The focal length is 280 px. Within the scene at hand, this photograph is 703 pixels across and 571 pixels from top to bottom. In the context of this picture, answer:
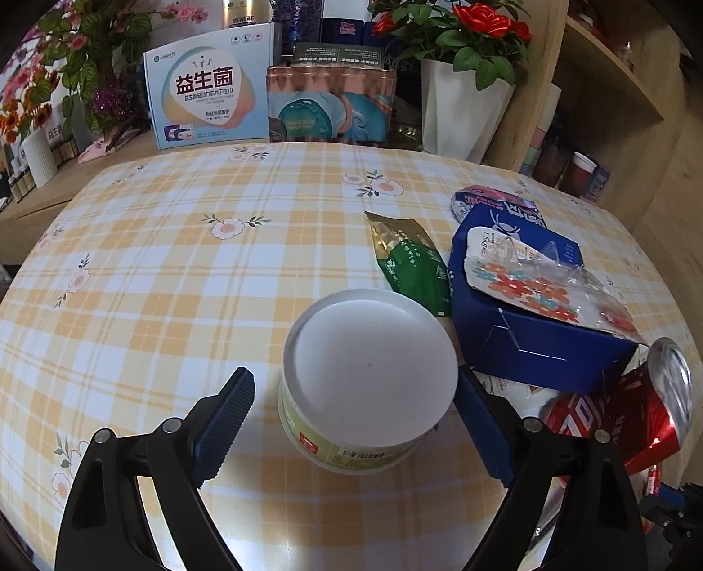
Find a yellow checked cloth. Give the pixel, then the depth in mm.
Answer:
(172, 272), 188 mm

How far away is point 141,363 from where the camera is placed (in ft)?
0.45

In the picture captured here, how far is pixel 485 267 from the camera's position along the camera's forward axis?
16.5 cm

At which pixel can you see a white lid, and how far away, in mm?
[369,380], 99 mm

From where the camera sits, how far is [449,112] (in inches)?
14.90

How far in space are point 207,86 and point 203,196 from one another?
305 millimetres

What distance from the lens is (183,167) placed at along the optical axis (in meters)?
0.31

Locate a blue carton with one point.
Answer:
[523,326]

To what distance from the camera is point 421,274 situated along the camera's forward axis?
0.19 m

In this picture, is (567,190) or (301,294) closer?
(301,294)

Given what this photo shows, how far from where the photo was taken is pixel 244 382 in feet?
0.31

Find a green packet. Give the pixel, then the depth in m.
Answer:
(410, 263), 0.195 m

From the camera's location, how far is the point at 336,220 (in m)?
0.25

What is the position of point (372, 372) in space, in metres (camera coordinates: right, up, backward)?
(0.008, -0.033, -0.101)

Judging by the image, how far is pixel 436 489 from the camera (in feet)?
0.37

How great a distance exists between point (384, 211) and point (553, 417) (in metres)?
0.23

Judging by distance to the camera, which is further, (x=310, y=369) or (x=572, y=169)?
(x=572, y=169)

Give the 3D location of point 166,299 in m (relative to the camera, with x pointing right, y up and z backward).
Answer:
(-0.137, -0.009, -0.171)

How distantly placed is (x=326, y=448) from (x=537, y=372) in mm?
119

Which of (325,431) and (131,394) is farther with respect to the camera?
(131,394)

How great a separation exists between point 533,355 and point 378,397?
0.294 feet
